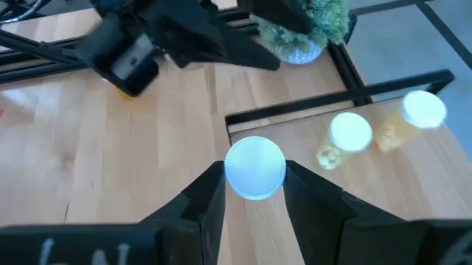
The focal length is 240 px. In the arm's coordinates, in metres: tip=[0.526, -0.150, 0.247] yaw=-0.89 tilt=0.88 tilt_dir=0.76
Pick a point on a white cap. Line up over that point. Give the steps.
White cap: at (254, 168)
Going straight down, the gripper lands at: (257, 170)
Error right in the picture ≈ -0.002 m
Error up in the picture ≈ -0.001 m
Picture right, in the arm's axes = (cos(yaw), sin(yaw)) = (cos(-0.89), sin(-0.89)) = (0.629, -0.777)
Picture up, in the arm's axes = (-sin(yaw), cos(yaw)) = (0.777, 0.629)
Move = error right × picture right + error up × picture up = -0.002 × (0.629, -0.777) + (-0.001) × (0.777, 0.629) = (-0.002, 0.001) m
Goal = tip + move = (0.526, -0.150) + (-0.002, 0.001) = (0.524, -0.149) m
Length of the move = √((-0.002)² + 0.001²) = 0.002 m
Lined up before moving (within 0.02 m)? 0.002 < 0.02, so yes
